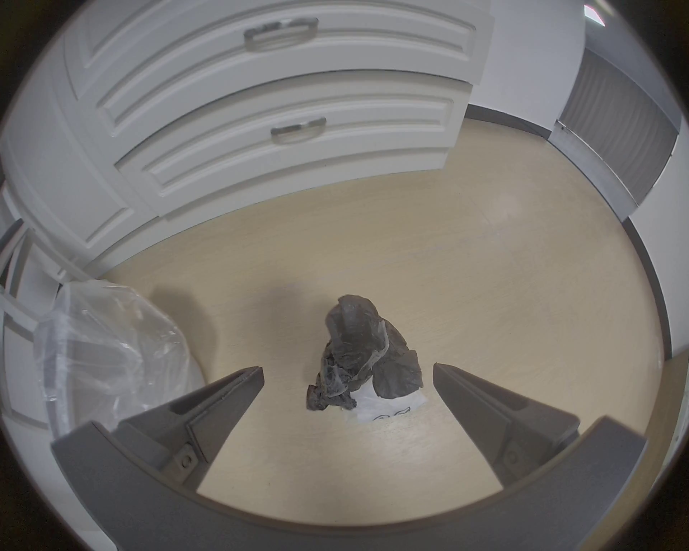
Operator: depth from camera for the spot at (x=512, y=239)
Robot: approximately 14.2 inches
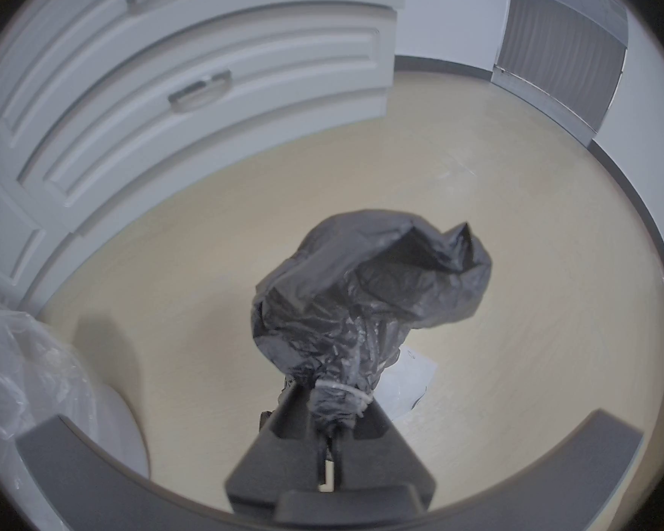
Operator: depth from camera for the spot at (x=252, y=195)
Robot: approximately 11.9 inches
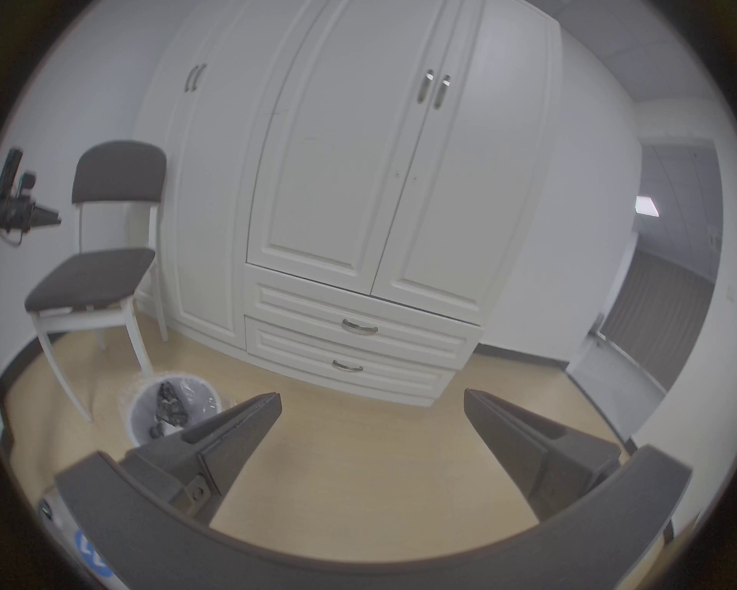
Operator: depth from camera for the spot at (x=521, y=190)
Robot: approximately 17.3 inches
